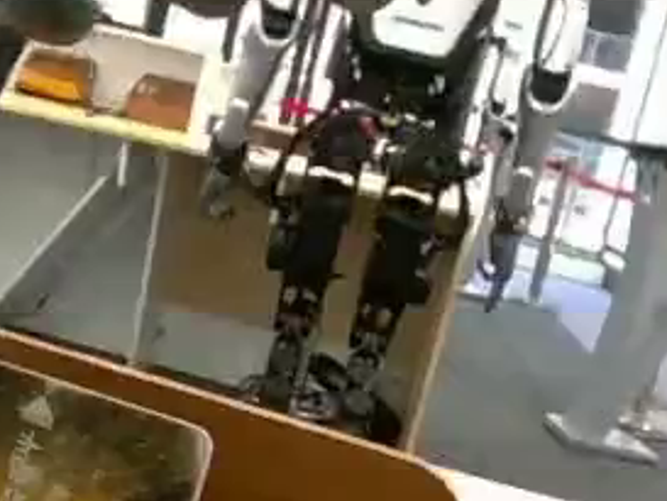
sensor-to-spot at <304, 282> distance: 2.19 m
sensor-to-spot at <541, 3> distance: 2.08 m
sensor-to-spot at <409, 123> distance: 2.11 m
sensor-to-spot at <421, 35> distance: 2.00 m
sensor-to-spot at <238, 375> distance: 2.89 m
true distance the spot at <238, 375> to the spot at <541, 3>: 1.32 m
